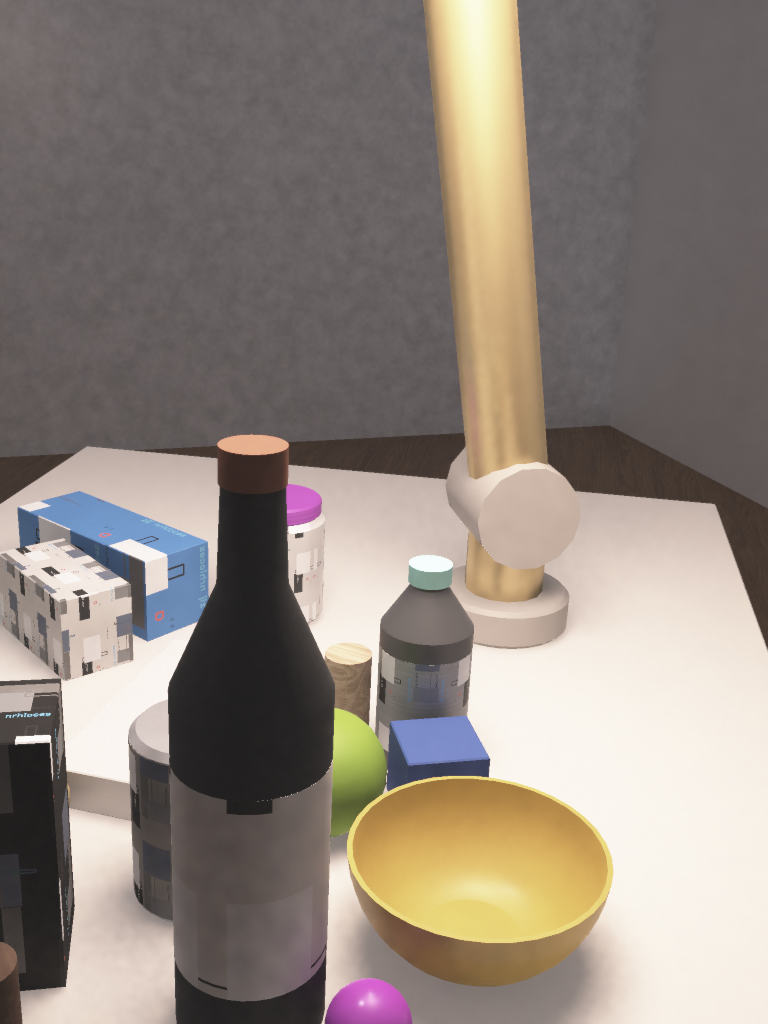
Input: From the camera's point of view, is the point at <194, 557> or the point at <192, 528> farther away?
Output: The point at <192, 528>.
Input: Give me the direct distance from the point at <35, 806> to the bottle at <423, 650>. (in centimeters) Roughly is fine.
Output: Roughly 29 cm in a straight line.
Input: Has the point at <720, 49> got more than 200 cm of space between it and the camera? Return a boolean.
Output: True
